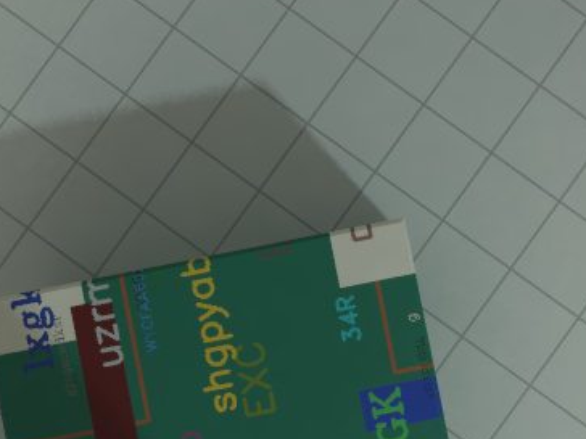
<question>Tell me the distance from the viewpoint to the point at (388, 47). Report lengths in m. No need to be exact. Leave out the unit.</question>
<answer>0.21</answer>
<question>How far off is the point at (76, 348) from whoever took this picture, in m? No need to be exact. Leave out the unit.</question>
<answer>0.17</answer>
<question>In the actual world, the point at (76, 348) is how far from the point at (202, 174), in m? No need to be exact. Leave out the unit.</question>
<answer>0.05</answer>
